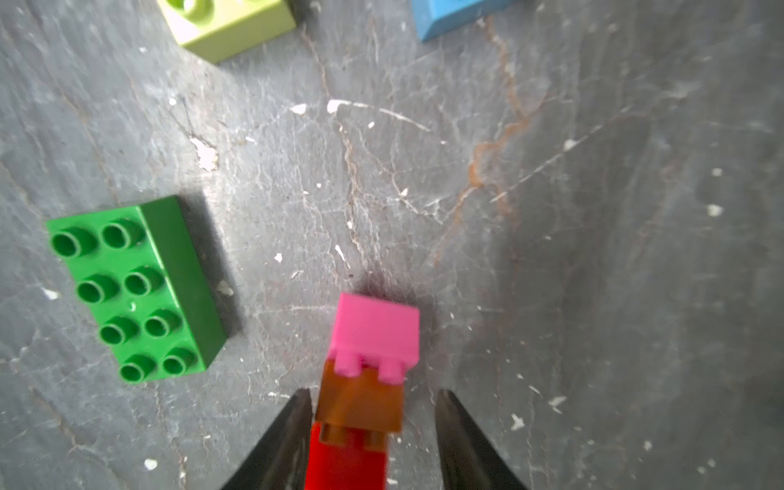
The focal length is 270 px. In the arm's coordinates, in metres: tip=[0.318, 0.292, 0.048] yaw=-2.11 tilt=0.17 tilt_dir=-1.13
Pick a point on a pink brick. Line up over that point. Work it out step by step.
Pink brick: pixel (377, 327)
Going straight down, the gripper lands at: (378, 399)
Error right in the picture ≈ 0.001 m
Error up in the picture ≈ 0.020 m
Picture right, in the arm's axes = (cos(yaw), sin(yaw)) = (cos(-2.11), sin(-2.11)) = (-0.513, -0.858)
Picture up, in the arm's axes = (-sin(yaw), cos(yaw)) = (0.858, -0.513)
Move = error right * picture right + error up * picture up = 0.001 * (-0.513, -0.858) + 0.020 * (0.858, -0.513) = (0.017, -0.011) m
New position = tip + move = (0.318, 0.292) + (0.017, -0.011) = (0.335, 0.281) m
Length of the move = sqrt(0.017^2 + (-0.011)^2) = 0.02025 m
Already lined up (within 0.02 m)? 0.02025 >= 0.02, so no
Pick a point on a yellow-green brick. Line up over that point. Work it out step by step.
Yellow-green brick: pixel (216, 27)
Going straight down, the gripper lands at: (378, 399)
Error right in the picture ≈ -0.043 m
Error up in the picture ≈ 0.107 m
Picture right, in the arm's axes = (cos(yaw), sin(yaw)) = (cos(-2.11), sin(-2.11)) = (-0.513, -0.858)
Picture up, in the arm's axes = (-sin(yaw), cos(yaw)) = (0.858, -0.513)
Move = error right * picture right + error up * picture up = -0.043 * (-0.513, -0.858) + 0.107 * (0.858, -0.513) = (0.114, -0.018) m
New position = tip + move = (0.318, 0.292) + (0.114, -0.018) = (0.432, 0.274) m
Length of the move = sqrt(0.114^2 + (-0.018)^2) = 0.115 m
Already lined up (within 0.02 m)? 0.115 >= 0.02, so no
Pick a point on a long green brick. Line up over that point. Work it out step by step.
Long green brick: pixel (126, 252)
Going straight down, the gripper lands at: (378, 399)
Error right in the picture ≈ -0.085 m
Error up in the picture ≈ 0.046 m
Picture right, in the arm's axes = (cos(yaw), sin(yaw)) = (cos(-2.11), sin(-2.11)) = (-0.513, -0.858)
Picture up, in the arm's axes = (-sin(yaw), cos(yaw)) = (0.858, -0.513)
Move = error right * picture right + error up * picture up = -0.085 * (-0.513, -0.858) + 0.046 * (0.858, -0.513) = (0.083, 0.049) m
New position = tip + move = (0.318, 0.292) + (0.083, 0.049) = (0.401, 0.341) m
Length of the move = sqrt(0.083^2 + 0.049^2) = 0.096 m
Already lined up (within 0.02 m)? 0.096 >= 0.02, so no
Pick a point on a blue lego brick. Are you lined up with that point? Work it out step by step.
Blue lego brick: pixel (453, 17)
Going straight down, the gripper lands at: (378, 399)
Error right in the picture ≈ 0.025 m
Error up in the picture ≈ 0.113 m
Picture right, in the arm's axes = (cos(yaw), sin(yaw)) = (cos(-2.11), sin(-2.11)) = (-0.513, -0.858)
Picture up, in the arm's axes = (-sin(yaw), cos(yaw)) = (0.858, -0.513)
Move = error right * picture right + error up * picture up = 0.025 * (-0.513, -0.858) + 0.113 * (0.858, -0.513) = (0.084, -0.079) m
New position = tip + move = (0.318, 0.292) + (0.084, -0.079) = (0.402, 0.213) m
Length of the move = sqrt(0.084^2 + (-0.079)^2) = 0.115 m
Lined up (within 0.02 m)? 0.115 >= 0.02, so no
